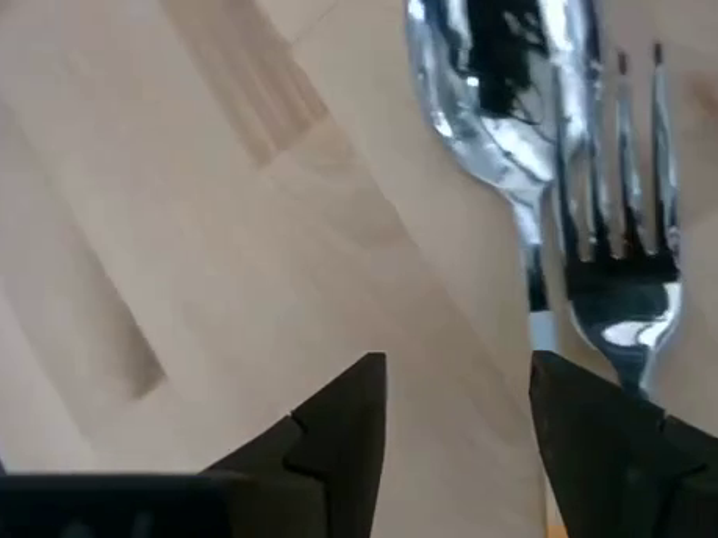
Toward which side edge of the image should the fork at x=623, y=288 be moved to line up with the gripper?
left
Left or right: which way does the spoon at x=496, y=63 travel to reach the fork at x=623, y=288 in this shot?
right
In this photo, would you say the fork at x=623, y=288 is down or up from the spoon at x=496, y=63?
down
